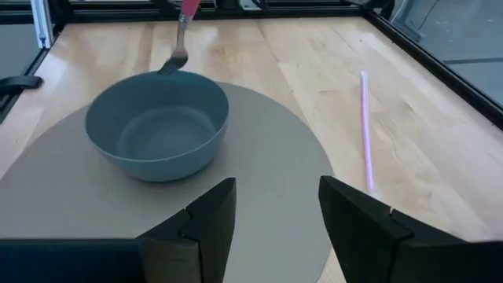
Prompt: To get my fingers lined up with the grey-blue bowl at (157, 134), which way and how far do I move sideways, in cm? Just the number. Count right as positive.
Response: -14.1

Prompt: To get my fingers lined up with the pink straw at (365, 129), which way and how far do I move sideways, in cm? Just the number. Positive means right.
Response: +16.2

Prompt: How far from the camera would you say the grey-blue bowl at (157, 134) is, in cm? Just the number.
Response: 34.9

Prompt: How far forward until the jaws are level with the pink straw at (365, 129), in cm? Just the number.
Response: 27.4

